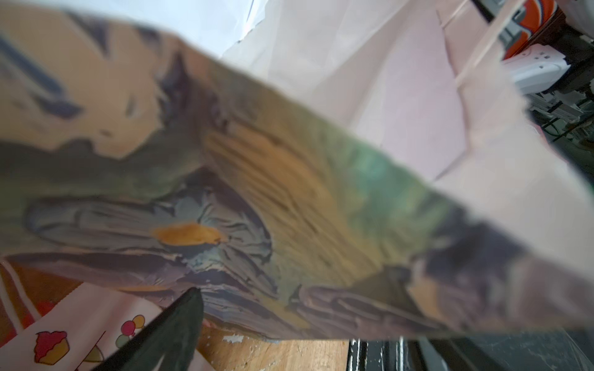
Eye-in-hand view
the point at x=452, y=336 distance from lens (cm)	7
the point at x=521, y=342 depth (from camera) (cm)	30
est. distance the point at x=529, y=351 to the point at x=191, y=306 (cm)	46
